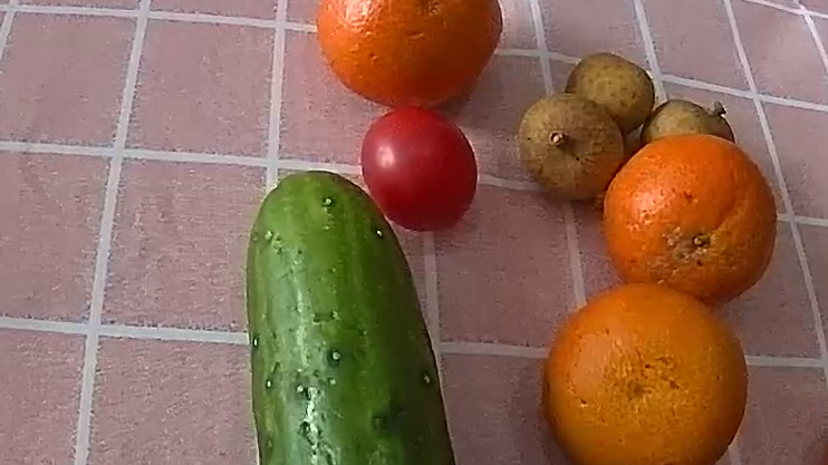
Project the centers of the orange fruit seen at x=643, y=379 and the cucumber onto the image's horizontal axis. Which end of the resulting interval, right or left, comes from the cucumber?
left
If you stood facing the lens, would the orange fruit seen at x=643, y=379 be on your right compared to the cucumber?
no
If you crop this photo a little at a time from the bottom edge, which of the tomato seen at x=420, y=167 or the cucumber gets cut off first?
the cucumber
